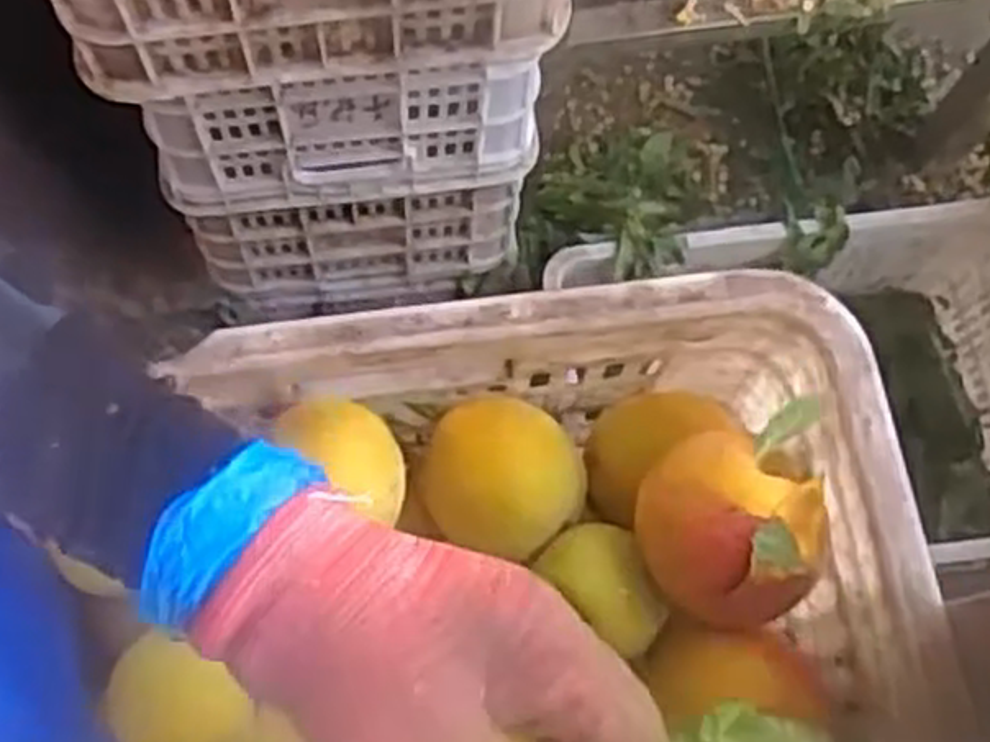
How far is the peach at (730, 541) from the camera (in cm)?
44.7
